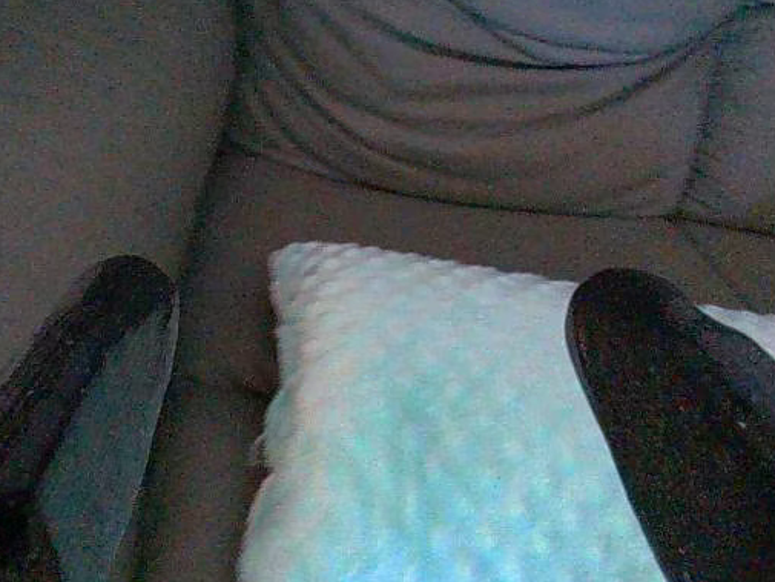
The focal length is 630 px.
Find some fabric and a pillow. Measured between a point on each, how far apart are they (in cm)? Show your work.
Fabric: at (514, 63), depth ≈ 55.2 cm
Pillow: at (442, 482), depth ≈ 27.7 cm
Difference across the image ≈ 29.3 cm
Depth difference = 55.2 - 27.7 = 27.5 cm
Distance = √(difference across the image² + depth difference²) = √(29.3² + 27.5²) = 40.2 cm
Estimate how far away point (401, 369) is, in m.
0.309
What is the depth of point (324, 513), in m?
0.266
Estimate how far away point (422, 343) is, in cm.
32.3
